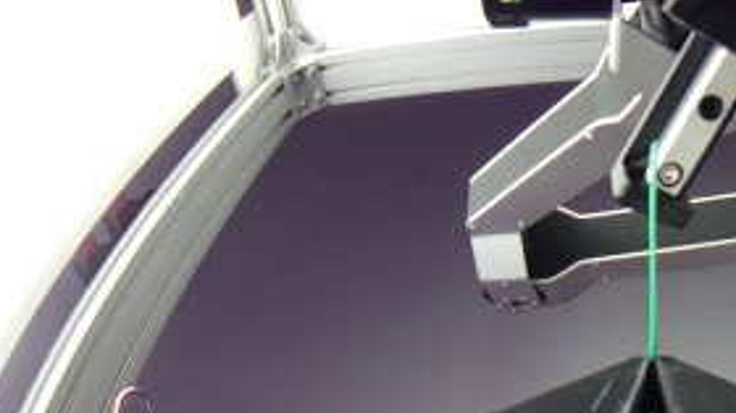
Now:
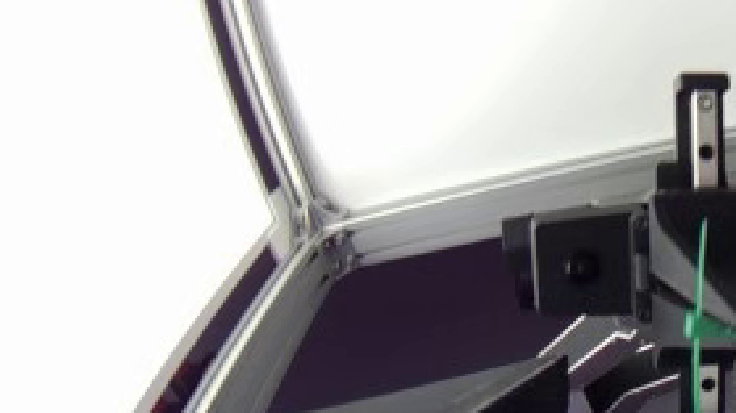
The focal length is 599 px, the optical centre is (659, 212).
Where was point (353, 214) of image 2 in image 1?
[329, 47]
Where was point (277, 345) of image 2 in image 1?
[224, 183]
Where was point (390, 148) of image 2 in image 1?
out of view
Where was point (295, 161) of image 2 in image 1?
out of view
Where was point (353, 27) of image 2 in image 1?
out of view
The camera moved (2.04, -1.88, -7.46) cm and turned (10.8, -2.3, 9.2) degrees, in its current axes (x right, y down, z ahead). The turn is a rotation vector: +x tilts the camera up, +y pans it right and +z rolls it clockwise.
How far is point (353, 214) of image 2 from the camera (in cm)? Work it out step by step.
Same point in image 1: (329, 47)
Lens distortion: too large to triangulate
Estimated depth ≈ 82.3 cm
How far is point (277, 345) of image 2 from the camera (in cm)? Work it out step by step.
Same point in image 1: (224, 183)
Lens distortion: too large to triangulate
Estimated depth ≈ 62.7 cm
